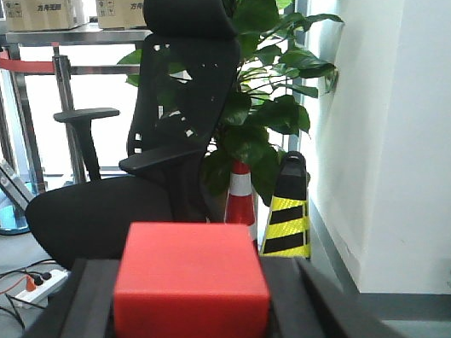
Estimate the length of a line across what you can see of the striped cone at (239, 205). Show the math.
Physical size ≈ 10.4 cm
Opposite edges: (226, 207), (253, 204)
Apparent size = √((253 - 226)² + (207 - 204)²) = 27 px
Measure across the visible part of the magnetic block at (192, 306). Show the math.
Physical size ≈ 3.0 cm
Opposite edges: (114, 306), (268, 306)
Apparent size = 268 - 114 = 154 px
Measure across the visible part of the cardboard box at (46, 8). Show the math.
Physical size ≈ 31.3 cm
Opposite edges: (4, 10), (82, 7)
Apparent size = √((82 - 4)² + (10 - 7)²) = 78 px
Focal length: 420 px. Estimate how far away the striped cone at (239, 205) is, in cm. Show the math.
Depth = focal length × physical size / apparent size = 420 × 10.4 / 27 = 161.8 cm
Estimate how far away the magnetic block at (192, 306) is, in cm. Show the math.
Depth = focal length × physical size / apparent size = 420 × 3.0 / 154 = 8.2 cm
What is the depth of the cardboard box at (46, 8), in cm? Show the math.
Depth = focal length × physical size / apparent size = 420 × 31.3 / 78 = 168.5 cm
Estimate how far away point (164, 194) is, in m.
1.392
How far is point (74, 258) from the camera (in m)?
1.077
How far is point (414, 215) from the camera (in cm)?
125.8
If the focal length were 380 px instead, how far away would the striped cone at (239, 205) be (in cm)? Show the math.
Depth = focal length × physical size / apparent size = 380 × 10.4 / 27 = 146.4 cm
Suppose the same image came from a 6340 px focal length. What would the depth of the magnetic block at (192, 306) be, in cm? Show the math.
Depth = focal length × physical size / apparent size = 6340 × 3.0 / 154 = 123.5 cm
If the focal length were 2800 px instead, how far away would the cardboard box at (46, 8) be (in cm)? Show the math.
Depth = focal length × physical size / apparent size = 2800 × 31.3 / 78 = 1123.6 cm
